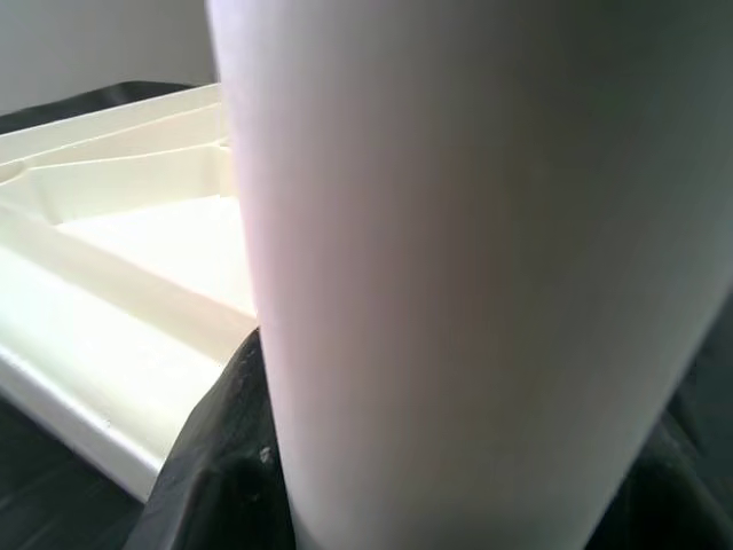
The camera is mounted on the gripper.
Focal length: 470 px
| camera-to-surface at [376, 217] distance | 1.9 inches. |
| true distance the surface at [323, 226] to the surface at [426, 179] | 0.5 inches. |
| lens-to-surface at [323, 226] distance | 2.0 inches. |
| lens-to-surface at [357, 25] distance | 1.6 inches. |
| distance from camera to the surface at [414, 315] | 2.1 inches. |
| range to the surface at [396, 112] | 1.7 inches. |
